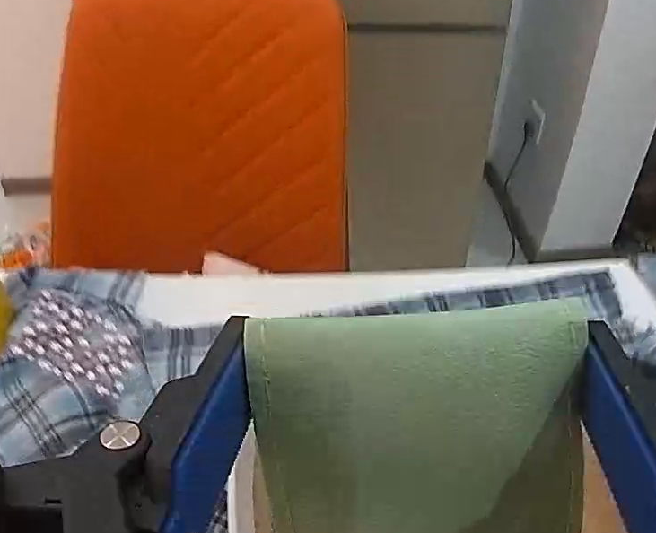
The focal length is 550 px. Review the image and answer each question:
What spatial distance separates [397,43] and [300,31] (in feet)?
1.562

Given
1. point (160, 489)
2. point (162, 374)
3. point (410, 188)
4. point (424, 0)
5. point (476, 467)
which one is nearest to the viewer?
point (160, 489)

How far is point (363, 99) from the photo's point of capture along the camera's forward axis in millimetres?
998

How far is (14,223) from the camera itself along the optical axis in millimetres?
1620

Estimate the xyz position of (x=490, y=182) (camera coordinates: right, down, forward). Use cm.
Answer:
(52.5, -26.8, 172.0)

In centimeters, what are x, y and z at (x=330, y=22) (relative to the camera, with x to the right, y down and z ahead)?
(-0.2, -23.3, 49.6)

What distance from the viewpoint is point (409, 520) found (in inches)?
4.11

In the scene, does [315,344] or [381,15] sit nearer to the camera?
[315,344]

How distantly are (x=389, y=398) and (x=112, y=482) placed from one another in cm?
5.4

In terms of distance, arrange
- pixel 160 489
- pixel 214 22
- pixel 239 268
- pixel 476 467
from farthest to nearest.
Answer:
pixel 239 268
pixel 214 22
pixel 476 467
pixel 160 489

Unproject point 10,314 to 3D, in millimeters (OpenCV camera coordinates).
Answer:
(-236, 43, 360)

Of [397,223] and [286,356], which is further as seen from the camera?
[397,223]

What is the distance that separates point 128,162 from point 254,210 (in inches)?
6.45

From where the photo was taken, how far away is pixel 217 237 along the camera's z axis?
25.43 inches

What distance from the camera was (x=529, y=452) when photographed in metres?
0.102

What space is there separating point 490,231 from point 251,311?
1.281 metres

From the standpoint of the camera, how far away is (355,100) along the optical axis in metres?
1.000

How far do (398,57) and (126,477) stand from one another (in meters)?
0.970

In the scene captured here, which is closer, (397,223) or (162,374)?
(162,374)

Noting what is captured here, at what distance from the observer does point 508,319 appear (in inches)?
4.05

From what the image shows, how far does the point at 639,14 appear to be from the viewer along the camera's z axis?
94.4cm

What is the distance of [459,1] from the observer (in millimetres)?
868

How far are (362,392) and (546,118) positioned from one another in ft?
4.512
